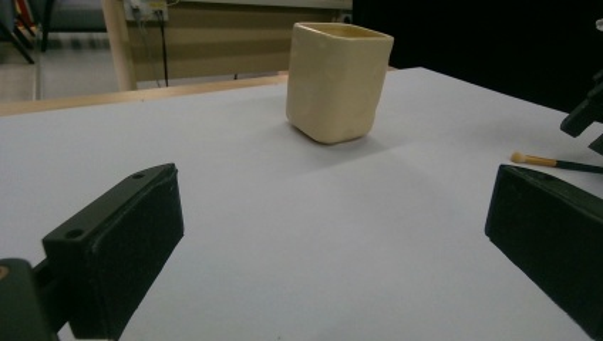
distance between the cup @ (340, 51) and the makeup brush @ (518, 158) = 245 mm.
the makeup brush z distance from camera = 352 mm.
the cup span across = 97 mm.
